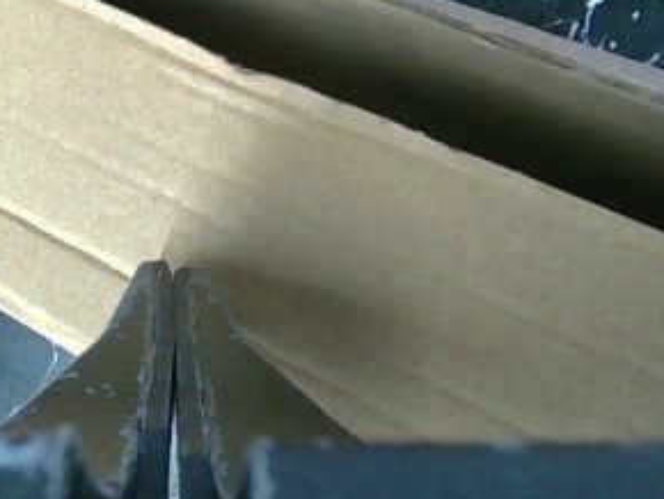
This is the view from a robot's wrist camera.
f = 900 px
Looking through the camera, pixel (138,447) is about 8 cm away.
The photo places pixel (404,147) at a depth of 14 cm.
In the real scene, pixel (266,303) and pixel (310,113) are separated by 3 cm, point to point.
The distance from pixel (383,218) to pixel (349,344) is 2 cm.
